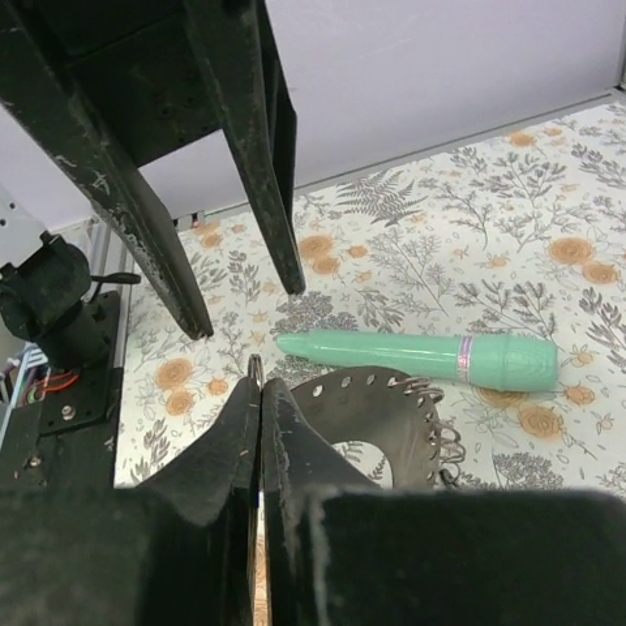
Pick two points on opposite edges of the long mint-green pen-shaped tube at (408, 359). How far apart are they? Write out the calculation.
Physical span ≈ 20.4 cm
Edges: (305, 357), (557, 363)
Apparent span = sqrt((557 - 305)^2 + (363 - 357)^2) = 252 px
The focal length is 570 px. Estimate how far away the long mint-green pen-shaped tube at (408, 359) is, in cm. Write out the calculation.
Depth = focal length * physical span / apparent span = 570 * 20.4 / 252 = 46.1 cm
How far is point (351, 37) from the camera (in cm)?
72.6
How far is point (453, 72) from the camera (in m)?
0.769
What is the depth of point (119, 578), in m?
0.031
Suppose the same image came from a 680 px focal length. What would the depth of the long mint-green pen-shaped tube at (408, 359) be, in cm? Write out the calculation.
Depth = focal length * physical span / apparent span = 680 * 20.4 / 252 = 55.0 cm
